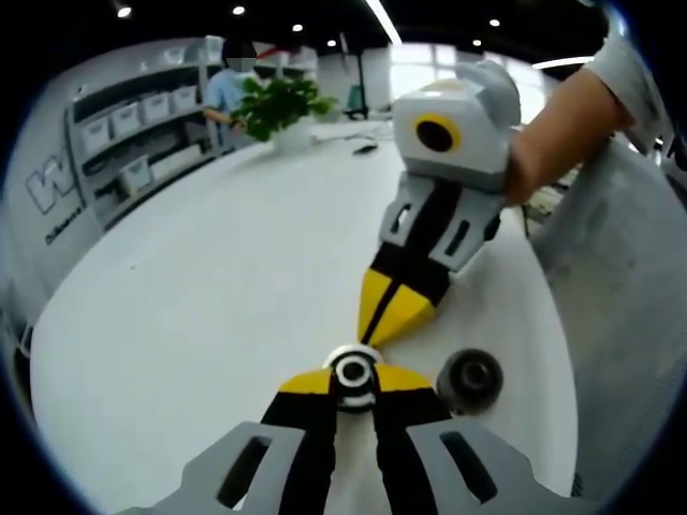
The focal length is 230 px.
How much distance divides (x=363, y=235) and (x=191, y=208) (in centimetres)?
42.5

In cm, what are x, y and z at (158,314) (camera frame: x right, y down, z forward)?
(-21.1, 5.7, 18.3)

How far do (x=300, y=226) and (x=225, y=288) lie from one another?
0.410 ft

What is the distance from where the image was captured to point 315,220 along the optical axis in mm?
300

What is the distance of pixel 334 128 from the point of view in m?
1.19

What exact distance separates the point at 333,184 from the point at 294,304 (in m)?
0.28

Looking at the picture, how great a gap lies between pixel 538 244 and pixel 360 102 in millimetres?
1964

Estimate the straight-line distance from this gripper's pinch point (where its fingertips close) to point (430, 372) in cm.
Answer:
5.5

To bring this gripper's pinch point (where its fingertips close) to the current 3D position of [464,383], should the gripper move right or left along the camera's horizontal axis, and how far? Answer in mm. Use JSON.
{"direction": "right", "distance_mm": 62}

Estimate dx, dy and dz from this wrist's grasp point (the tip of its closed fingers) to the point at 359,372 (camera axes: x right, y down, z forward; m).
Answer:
(0.003, 0.006, 0.009)

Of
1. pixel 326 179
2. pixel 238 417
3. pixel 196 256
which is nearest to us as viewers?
pixel 238 417

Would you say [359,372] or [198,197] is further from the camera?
[198,197]

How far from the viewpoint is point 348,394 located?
111 mm

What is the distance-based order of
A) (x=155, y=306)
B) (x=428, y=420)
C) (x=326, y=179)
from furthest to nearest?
(x=326, y=179), (x=155, y=306), (x=428, y=420)

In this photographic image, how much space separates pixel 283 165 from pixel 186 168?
1.93 m

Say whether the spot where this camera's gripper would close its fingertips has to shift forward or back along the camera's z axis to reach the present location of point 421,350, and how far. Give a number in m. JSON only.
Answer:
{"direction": "forward", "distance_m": 0.030}

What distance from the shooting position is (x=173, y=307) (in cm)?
19.1

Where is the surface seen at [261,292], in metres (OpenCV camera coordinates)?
(-0.082, 0.027, 0.202)

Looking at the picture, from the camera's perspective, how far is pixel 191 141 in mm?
1931

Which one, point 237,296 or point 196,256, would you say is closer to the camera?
point 237,296

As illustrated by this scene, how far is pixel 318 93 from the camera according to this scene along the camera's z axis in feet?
1.99

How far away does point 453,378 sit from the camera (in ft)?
0.36

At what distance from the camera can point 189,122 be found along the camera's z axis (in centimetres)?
178.9

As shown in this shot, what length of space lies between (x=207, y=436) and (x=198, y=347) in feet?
0.26

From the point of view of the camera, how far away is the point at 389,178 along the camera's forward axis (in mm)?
411

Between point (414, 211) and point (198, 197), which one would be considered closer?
point (414, 211)

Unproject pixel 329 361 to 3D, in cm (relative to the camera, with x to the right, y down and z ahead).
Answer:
(-1.2, 5.9, 12.8)
